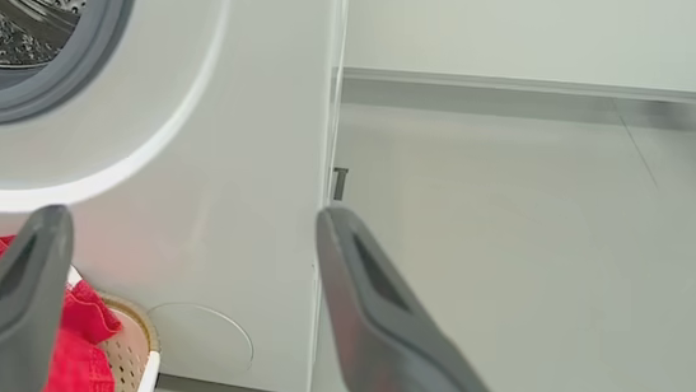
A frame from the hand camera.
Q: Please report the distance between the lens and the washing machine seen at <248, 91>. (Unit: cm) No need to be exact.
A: 38cm.
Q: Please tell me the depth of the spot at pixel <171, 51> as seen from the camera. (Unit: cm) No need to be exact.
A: 38cm.
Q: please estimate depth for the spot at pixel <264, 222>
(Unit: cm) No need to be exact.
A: 45cm.
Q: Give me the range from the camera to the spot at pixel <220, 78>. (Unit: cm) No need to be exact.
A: 38cm.
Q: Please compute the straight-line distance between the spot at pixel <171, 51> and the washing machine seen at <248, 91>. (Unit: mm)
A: 57mm.
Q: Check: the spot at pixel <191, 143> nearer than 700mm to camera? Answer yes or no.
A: Yes.
